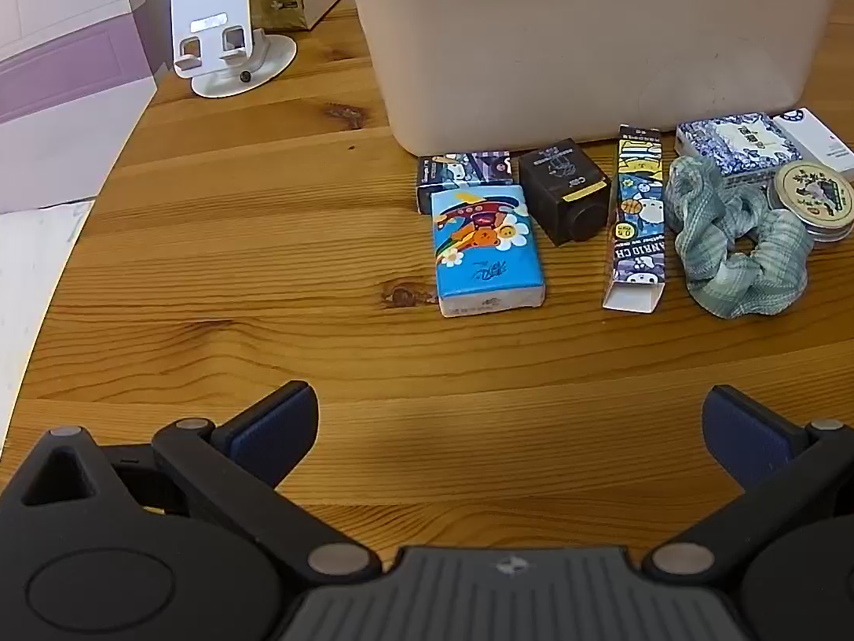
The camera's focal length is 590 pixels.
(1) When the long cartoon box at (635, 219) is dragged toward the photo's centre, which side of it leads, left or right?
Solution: left
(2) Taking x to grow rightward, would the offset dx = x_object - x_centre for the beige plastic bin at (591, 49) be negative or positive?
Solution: positive
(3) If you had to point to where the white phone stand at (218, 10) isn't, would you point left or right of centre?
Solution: right
